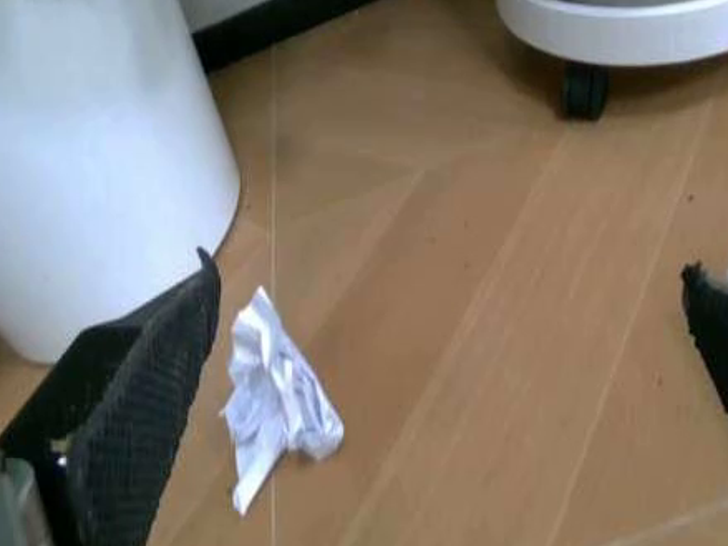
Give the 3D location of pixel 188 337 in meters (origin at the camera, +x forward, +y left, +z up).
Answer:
(0.106, 0.034, -0.009)

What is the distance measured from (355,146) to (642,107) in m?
0.36

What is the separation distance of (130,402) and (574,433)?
407mm

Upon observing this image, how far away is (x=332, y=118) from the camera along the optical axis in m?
0.80

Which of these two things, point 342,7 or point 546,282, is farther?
point 342,7

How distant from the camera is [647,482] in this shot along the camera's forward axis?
386 millimetres

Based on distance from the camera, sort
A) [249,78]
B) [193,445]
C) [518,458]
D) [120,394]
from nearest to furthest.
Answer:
[120,394], [518,458], [193,445], [249,78]

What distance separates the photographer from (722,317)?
0.10 metres

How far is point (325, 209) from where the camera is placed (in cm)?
68.1

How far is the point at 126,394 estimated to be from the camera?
0.08 meters

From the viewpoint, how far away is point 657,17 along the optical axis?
53.2 centimetres

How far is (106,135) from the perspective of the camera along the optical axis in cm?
55.6

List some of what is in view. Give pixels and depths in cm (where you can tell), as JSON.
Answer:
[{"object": "white plant pot", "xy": [33, 123], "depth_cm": 51.4}, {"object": "crumpled white paper wad", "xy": [274, 397]}]

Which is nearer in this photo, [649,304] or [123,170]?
[649,304]

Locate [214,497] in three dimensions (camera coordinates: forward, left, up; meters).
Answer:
(0.492, 0.135, -0.152)

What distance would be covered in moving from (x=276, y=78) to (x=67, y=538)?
0.90 metres

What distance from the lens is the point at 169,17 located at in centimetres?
62.2

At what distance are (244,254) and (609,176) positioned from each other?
43.4cm
